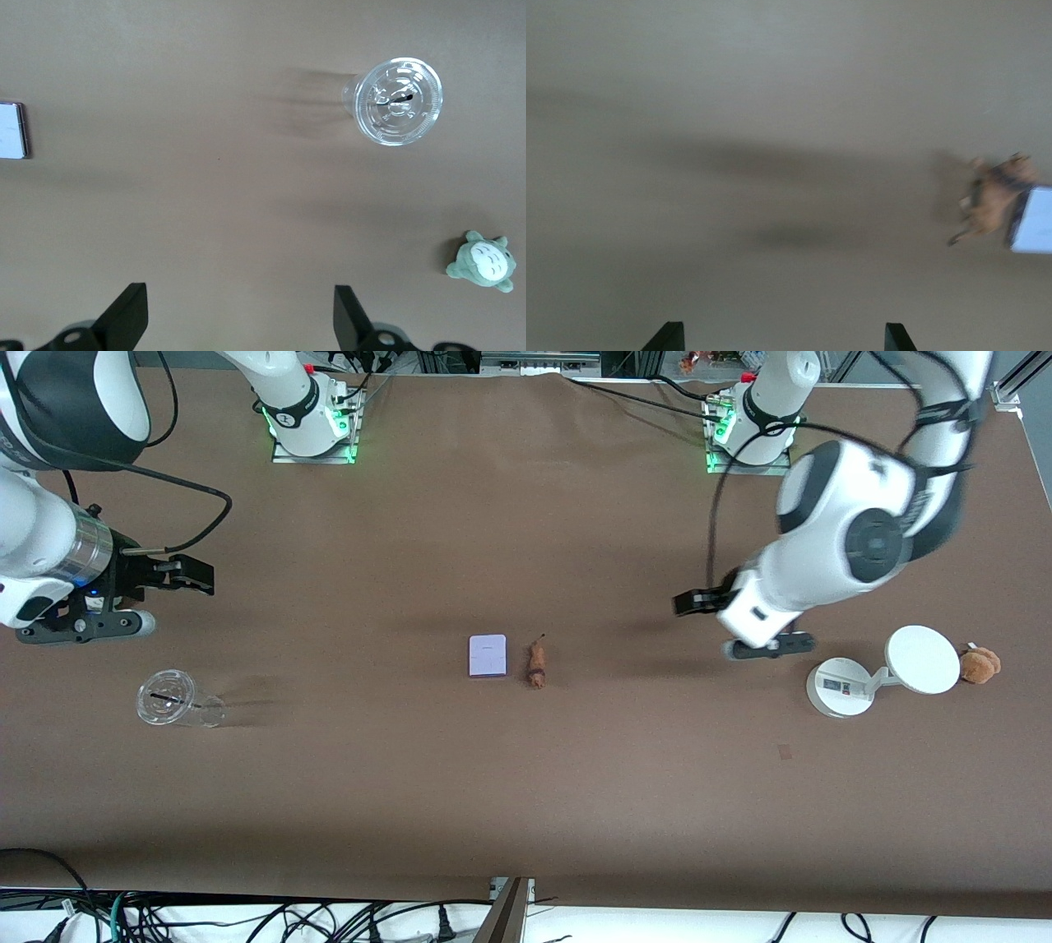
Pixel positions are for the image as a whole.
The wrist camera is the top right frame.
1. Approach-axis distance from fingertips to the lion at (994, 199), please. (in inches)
Still 8.4 in.
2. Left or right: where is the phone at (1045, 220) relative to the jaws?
Right.
